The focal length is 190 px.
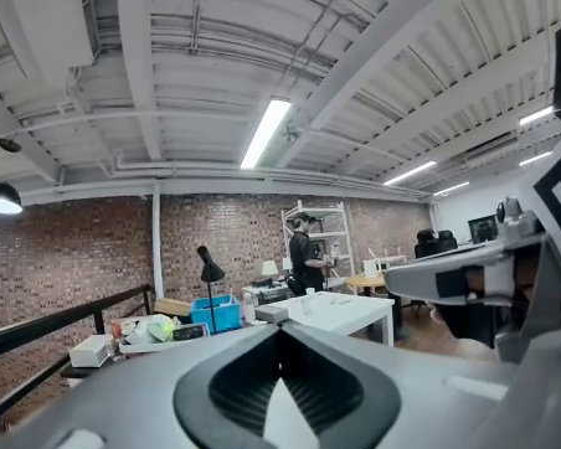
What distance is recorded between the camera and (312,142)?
3.05m

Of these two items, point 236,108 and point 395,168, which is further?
point 395,168

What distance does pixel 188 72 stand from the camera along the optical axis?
1.48 metres

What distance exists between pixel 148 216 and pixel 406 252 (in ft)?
20.40

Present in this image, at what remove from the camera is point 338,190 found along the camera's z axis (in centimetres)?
422.0

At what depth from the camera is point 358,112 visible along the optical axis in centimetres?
242.7

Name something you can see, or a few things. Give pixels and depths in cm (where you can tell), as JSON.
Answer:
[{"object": "white table", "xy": [339, 311], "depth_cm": 105.7}, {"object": "brick wall", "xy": [60, 269]}, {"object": "blue box", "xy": [225, 311], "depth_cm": 101.9}]

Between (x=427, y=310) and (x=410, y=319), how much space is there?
40.5 cm

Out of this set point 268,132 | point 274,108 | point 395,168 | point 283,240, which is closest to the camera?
point 274,108

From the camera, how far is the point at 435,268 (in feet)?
0.37

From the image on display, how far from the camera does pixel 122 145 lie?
213.1 cm

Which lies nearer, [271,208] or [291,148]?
[291,148]

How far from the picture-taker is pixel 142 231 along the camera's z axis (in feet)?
8.13

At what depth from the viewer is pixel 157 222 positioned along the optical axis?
2480 millimetres

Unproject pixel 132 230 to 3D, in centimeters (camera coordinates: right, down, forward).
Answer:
(-226.2, 6.4, 241.8)

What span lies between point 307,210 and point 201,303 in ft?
7.01

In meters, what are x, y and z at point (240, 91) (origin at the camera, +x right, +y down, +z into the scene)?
(-0.445, -1.516, 1.864)

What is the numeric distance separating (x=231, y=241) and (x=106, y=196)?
2.19 m
